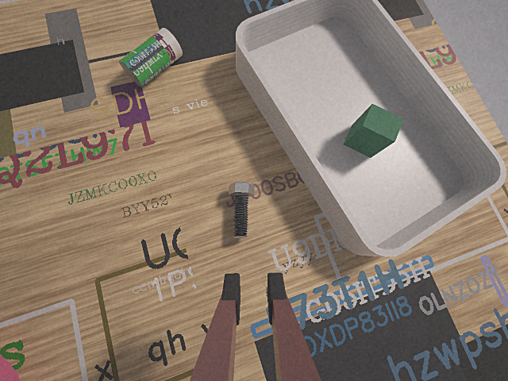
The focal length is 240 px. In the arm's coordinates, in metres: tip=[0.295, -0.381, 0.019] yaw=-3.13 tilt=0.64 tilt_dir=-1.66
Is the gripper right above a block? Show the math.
Block: at (373, 131)
Spot straight below the gripper: (246, 269)
Offset right in the image ~ 0.099 m
Offset up in the image ~ 0.106 m
Image right, in the arm's axes = (cos(yaw), sin(yaw)) = (cos(-3.13), sin(-3.13)) = (-1.000, -0.012)
Image up, in the arm's axes = (-sin(yaw), cos(yaw)) = (0.012, -1.000)
Move = offset right * image right + offset up * image up = 0.099 * (-1.000, -0.012) + 0.106 * (0.012, -1.000) = (-0.098, -0.107) m
Target = tip + move = (0.295, -0.381) + (-0.098, -0.107) = (0.197, -0.488) m
Length of the move = sqrt((-0.098)**2 + (-0.107)**2) = 0.145 m
Lined up (within 0.02 m)? 0.145 >= 0.02, so no
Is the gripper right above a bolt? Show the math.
Bolt: at (241, 205)
Spot straight below the gripper: (246, 269)
Offset right in the image ~ -0.004 m
Offset up in the image ~ 0.051 m
Image right, in the arm's axes = (cos(yaw), sin(yaw)) = (cos(-3.13), sin(-3.13)) = (-1.000, -0.012)
Image up, in the arm's axes = (-sin(yaw), cos(yaw)) = (0.012, -1.000)
Move = offset right * image right + offset up * image up = -0.004 * (-1.000, -0.012) + 0.051 * (0.012, -1.000) = (0.005, -0.051) m
Target = tip + move = (0.295, -0.381) + (0.005, -0.051) = (0.300, -0.432) m
Length of the move = sqrt(0.005**2 + (-0.051)**2) = 0.051 m
Lined up (within 0.02 m)? 0.051 >= 0.02, so no
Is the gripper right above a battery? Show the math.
Battery: at (152, 57)
Spot straight below the gripper: (246, 269)
Offset right in the image ~ -0.082 m
Offset up in the image ~ 0.179 m
Image right, in the arm's axes = (cos(yaw), sin(yaw)) = (cos(-3.13), sin(-3.13)) = (-1.000, -0.012)
Image up, in the arm's axes = (-sin(yaw), cos(yaw)) = (0.012, -1.000)
Move = offset right * image right + offset up * image up = -0.082 * (-1.000, -0.012) + 0.179 * (0.012, -1.000) = (0.084, -0.178) m
Target = tip + move = (0.295, -0.381) + (0.084, -0.178) = (0.379, -0.559) m
Length of the move = sqrt(0.084**2 + (-0.178)**2) = 0.197 m
Lined up (within 0.02 m)? 0.197 >= 0.02, so no
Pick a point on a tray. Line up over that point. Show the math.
Tray: at (328, 97)
Spot straight below the gripper: (246, 269)
Offset right in the image ~ 0.081 m
Offset up in the image ~ 0.160 m
Image right, in the arm's axes = (cos(yaw), sin(yaw)) = (cos(-3.13), sin(-3.13)) = (-1.000, -0.012)
Image up, in the arm's axes = (-sin(yaw), cos(yaw)) = (0.012, -1.000)
Move = offset right * image right + offset up * image up = 0.081 * (-1.000, -0.012) + 0.160 * (0.012, -1.000) = (-0.079, -0.161) m
Target = tip + move = (0.295, -0.381) + (-0.079, -0.161) = (0.216, -0.542) m
Length of the move = sqrt((-0.079)**2 + (-0.161)**2) = 0.179 m
Lined up to begin with (within 0.02 m)? 0.179 >= 0.02, so no
